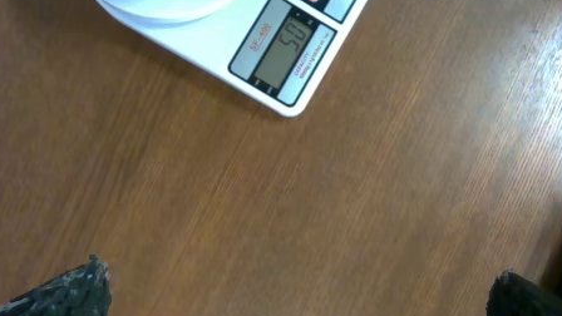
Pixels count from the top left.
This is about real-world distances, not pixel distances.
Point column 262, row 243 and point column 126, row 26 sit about 200 mm from each other.
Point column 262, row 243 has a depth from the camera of 305 mm.
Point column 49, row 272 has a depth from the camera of 314 mm.
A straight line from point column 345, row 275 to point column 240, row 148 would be 123 mm long.
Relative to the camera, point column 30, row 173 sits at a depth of 321 mm.
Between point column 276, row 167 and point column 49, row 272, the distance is 186 mm.
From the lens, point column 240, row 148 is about 312 mm away.
